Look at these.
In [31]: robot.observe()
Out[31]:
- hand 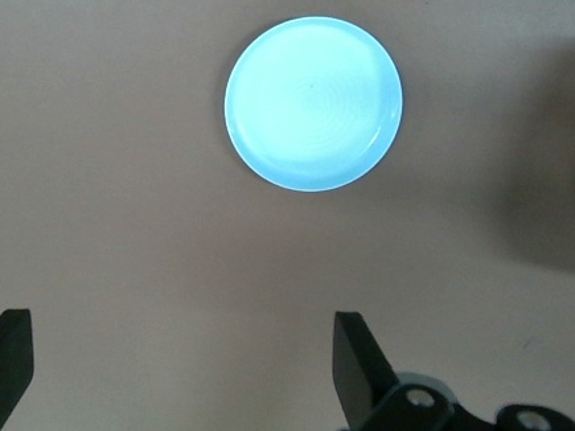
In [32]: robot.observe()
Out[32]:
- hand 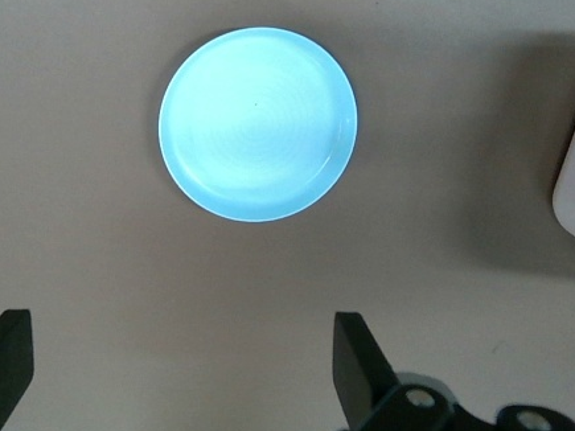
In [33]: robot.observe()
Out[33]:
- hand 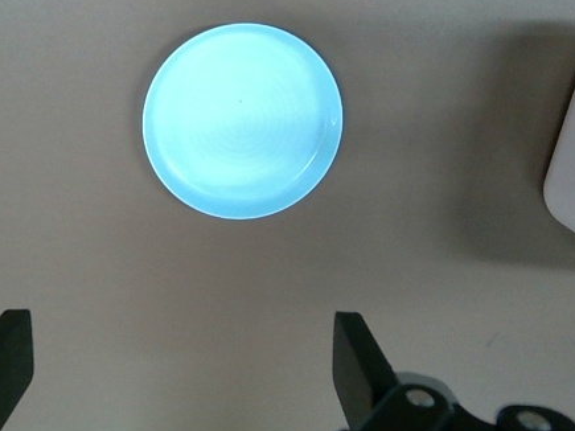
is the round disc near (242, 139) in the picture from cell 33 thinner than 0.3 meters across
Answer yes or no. yes
